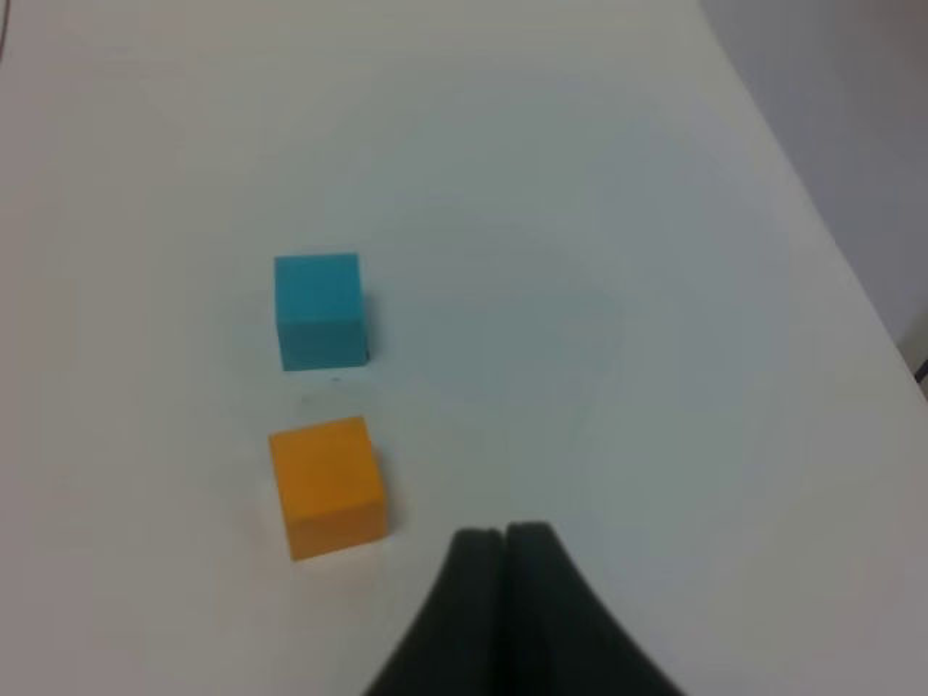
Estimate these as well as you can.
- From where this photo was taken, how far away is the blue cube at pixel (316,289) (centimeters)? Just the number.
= 42.0
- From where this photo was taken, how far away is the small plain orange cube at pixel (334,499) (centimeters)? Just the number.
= 35.1
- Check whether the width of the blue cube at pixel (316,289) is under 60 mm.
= Yes
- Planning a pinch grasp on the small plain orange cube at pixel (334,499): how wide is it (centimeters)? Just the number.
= 4.0
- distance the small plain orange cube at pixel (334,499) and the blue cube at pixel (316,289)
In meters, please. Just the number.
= 0.113
